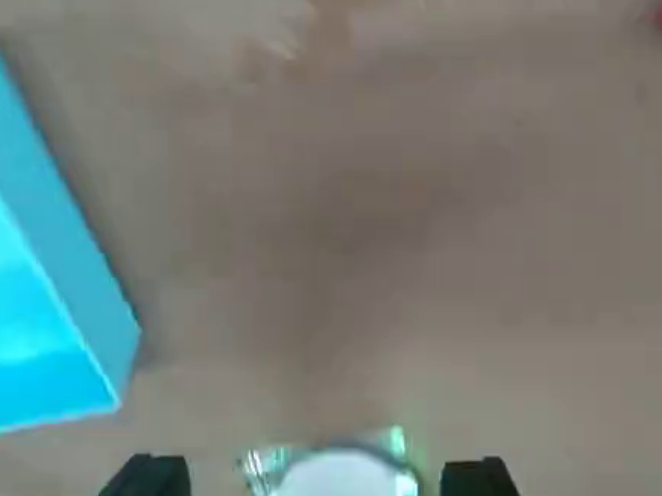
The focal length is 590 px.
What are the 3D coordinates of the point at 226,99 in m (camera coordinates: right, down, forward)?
(-0.085, -0.121, 0.492)

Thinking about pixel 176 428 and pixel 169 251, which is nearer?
pixel 169 251

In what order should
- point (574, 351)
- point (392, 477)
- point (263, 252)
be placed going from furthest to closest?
point (392, 477) > point (574, 351) > point (263, 252)

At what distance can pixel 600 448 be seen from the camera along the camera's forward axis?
660 mm

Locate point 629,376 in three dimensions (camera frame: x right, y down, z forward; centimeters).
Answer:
(32.3, 13.9, 61.1)

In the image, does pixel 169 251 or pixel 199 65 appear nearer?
pixel 199 65

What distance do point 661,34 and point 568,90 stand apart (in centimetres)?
7.8

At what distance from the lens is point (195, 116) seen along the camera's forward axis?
19.65 inches

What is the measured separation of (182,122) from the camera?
0.50 m

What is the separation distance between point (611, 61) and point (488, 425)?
15.67 inches

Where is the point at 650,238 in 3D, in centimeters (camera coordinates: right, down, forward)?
(29.9, -0.9, 53.6)

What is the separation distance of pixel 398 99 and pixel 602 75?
0.541ft

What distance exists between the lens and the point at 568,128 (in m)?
0.49

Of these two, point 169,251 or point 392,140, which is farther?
point 169,251

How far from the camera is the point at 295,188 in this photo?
52.6cm

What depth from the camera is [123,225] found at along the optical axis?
1.796 ft

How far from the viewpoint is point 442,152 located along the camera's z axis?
50.6 cm

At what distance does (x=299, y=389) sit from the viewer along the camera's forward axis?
24.83 inches

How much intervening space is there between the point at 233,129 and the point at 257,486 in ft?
1.44

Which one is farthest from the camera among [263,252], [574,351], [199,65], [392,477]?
[392,477]

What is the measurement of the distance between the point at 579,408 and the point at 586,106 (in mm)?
339

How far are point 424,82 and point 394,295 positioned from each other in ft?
0.67

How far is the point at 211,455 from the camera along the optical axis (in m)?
0.68
